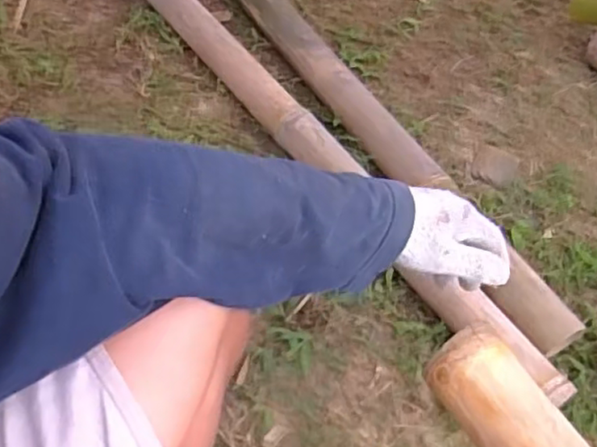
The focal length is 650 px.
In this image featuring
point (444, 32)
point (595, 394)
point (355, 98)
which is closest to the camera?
point (595, 394)

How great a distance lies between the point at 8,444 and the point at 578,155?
896mm

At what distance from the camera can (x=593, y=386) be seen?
765 millimetres

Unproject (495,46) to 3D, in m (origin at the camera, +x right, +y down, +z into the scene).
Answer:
(0.363, -0.326, 1.160)

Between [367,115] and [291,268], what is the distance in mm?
526

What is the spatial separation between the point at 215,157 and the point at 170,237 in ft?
0.230

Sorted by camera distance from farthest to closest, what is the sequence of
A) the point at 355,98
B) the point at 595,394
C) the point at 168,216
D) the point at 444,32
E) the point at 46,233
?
the point at 444,32
the point at 355,98
the point at 595,394
the point at 168,216
the point at 46,233

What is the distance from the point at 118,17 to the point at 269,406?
0.778 metres

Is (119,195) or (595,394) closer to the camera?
(119,195)

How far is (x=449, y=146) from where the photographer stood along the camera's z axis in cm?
100.3

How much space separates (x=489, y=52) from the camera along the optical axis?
3.755 feet

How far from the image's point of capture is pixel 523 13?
123.8 cm

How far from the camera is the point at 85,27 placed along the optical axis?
1.174 meters

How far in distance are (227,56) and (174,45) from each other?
129 mm

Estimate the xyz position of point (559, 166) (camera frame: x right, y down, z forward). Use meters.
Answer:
(0.406, -0.088, 0.977)

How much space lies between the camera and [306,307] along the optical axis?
84.3 cm

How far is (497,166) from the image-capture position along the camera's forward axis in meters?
0.984

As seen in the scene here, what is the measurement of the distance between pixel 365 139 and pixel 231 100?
233 mm

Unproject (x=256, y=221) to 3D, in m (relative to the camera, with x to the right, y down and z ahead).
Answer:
(-0.029, -0.002, 0.446)

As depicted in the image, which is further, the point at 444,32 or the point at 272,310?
the point at 444,32

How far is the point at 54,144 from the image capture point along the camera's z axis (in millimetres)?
363

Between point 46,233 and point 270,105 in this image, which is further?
point 270,105

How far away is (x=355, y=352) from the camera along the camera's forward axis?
32.07 inches
